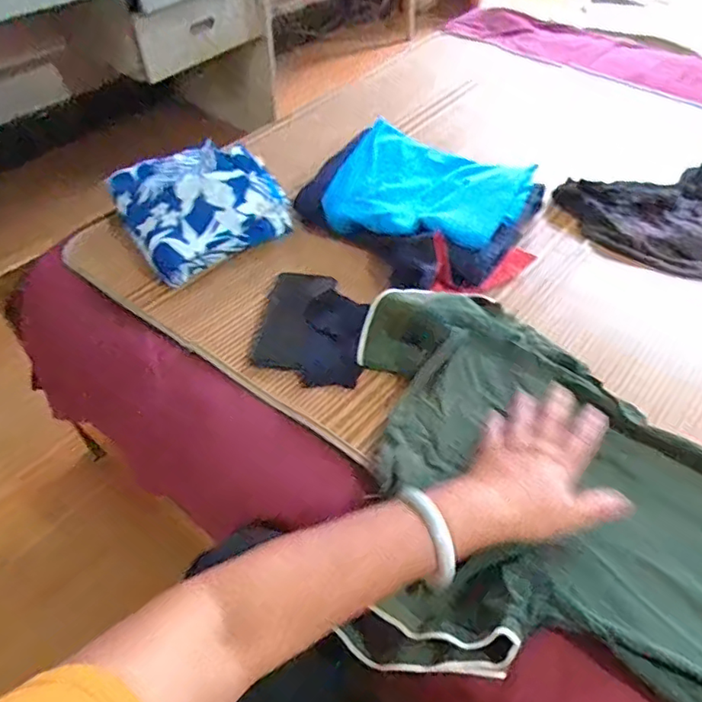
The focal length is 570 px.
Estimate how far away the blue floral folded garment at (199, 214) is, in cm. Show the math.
Edge pixels: (130, 238), (268, 170)
Real size ≈ 21.7 cm
Size in the image = √((268 - 130)² + (238 - 170)²) = 154 px
Distance = focal length × real size / size in the image = 570 × 21.7 / 154 = 80.3 cm
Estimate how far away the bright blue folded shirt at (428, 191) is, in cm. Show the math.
Edge pixels: (338, 168), (516, 222)
Real size ≈ 26.5 cm
Size in the image = √((516 - 338)² + (222 - 168)²) = 186 px
Distance = focal length × real size / size in the image = 570 × 26.5 / 186 = 81.2 cm
